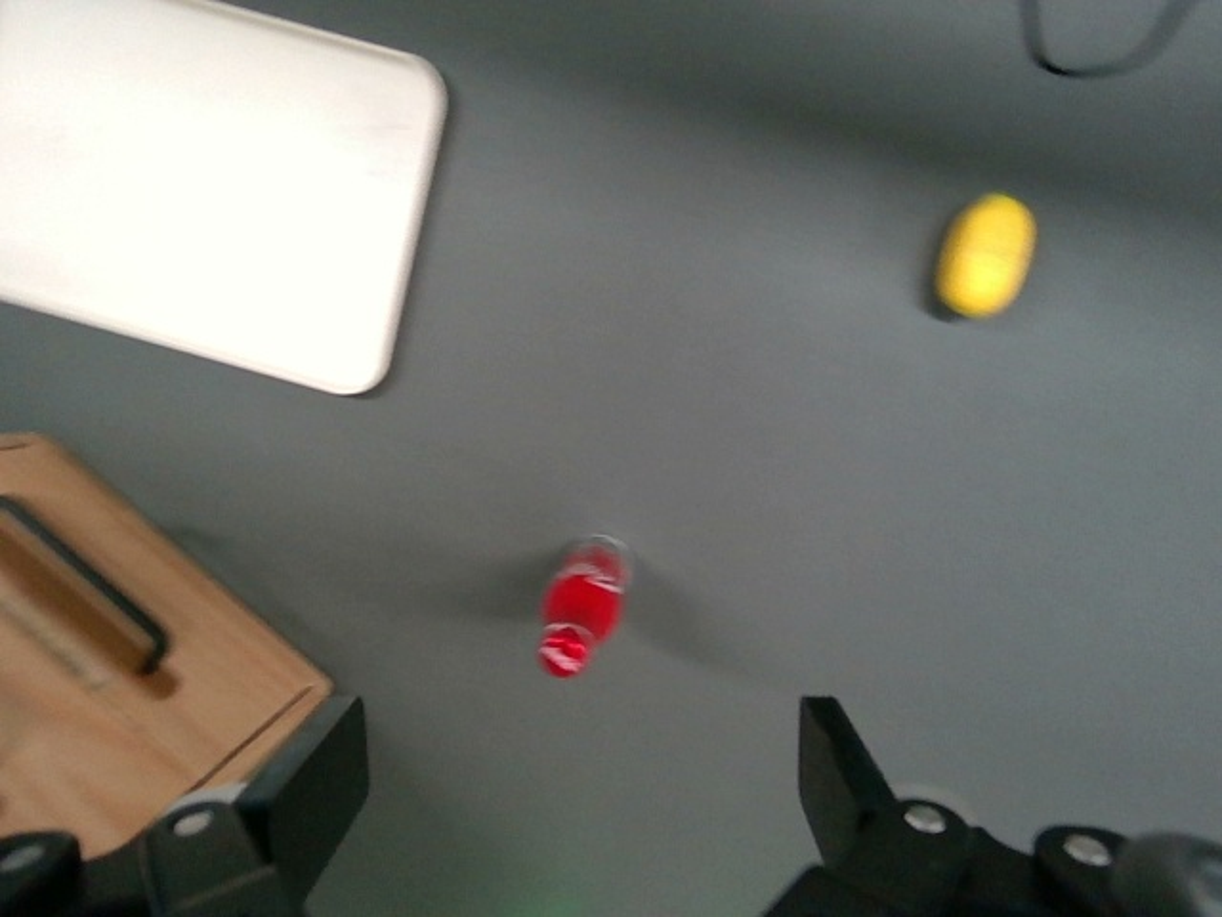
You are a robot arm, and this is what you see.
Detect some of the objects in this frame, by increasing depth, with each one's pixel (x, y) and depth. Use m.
1. red soda bottle: [583, 602], 0.492 m
2. wooden box: [132, 682], 0.510 m
3. yellow oval object: [986, 253], 0.525 m
4. white tray: [220, 182], 0.592 m

